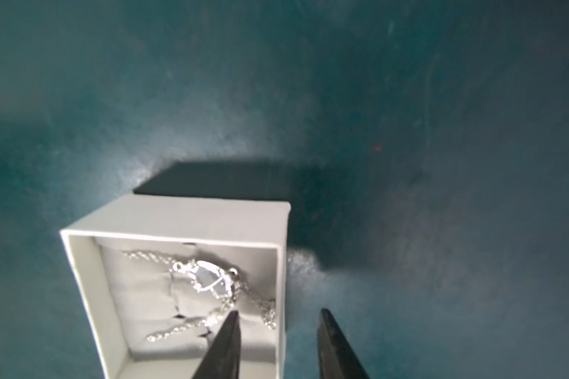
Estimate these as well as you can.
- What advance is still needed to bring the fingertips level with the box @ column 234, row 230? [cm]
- 0.9 centimetres.
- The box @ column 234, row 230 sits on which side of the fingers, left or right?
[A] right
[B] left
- B
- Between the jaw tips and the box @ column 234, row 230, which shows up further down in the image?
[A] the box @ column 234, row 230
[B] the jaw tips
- B
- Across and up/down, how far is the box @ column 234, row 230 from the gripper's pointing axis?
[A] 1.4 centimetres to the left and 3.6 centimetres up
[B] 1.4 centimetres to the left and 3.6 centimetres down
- A
